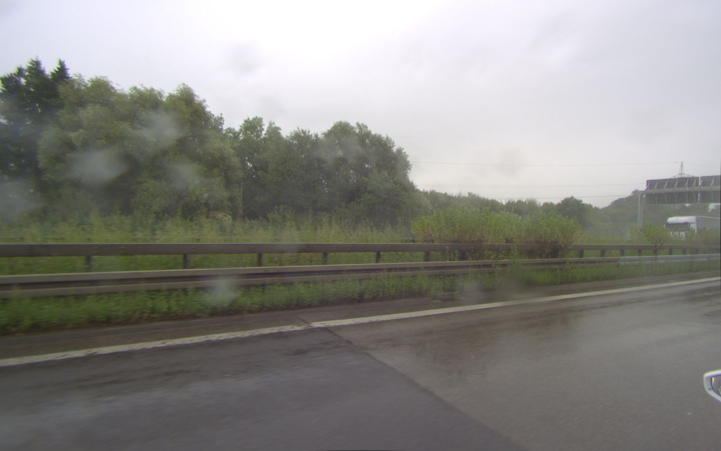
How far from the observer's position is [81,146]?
93.9 feet

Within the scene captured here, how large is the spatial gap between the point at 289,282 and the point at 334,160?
117ft

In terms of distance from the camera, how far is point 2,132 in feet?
121

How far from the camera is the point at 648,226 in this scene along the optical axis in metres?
18.3

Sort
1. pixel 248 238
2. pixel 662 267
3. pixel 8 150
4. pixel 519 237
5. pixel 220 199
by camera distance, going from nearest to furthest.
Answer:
1. pixel 248 238
2. pixel 519 237
3. pixel 662 267
4. pixel 220 199
5. pixel 8 150

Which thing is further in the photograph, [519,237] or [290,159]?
[290,159]

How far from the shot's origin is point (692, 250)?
1706 centimetres

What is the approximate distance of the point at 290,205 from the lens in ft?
123

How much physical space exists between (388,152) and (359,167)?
475cm

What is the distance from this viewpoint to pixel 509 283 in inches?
379

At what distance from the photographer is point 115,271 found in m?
5.57

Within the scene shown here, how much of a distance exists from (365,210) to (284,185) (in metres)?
8.94

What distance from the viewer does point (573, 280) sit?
11.1 metres

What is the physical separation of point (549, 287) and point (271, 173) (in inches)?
1200

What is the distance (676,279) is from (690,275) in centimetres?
146

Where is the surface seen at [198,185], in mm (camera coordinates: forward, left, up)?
(30075, 13395, 3370)

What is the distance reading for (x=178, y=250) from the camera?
20.3 feet

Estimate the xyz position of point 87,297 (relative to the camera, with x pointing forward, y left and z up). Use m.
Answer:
(5.35, 3.99, -0.96)

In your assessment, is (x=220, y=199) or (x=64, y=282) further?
(x=220, y=199)

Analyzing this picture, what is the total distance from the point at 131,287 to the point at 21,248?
4.86 ft

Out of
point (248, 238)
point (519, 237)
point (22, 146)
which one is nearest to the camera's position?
point (248, 238)

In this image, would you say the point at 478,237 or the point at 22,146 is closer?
the point at 478,237

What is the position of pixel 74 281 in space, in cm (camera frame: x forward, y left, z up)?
(538, 420, -75)
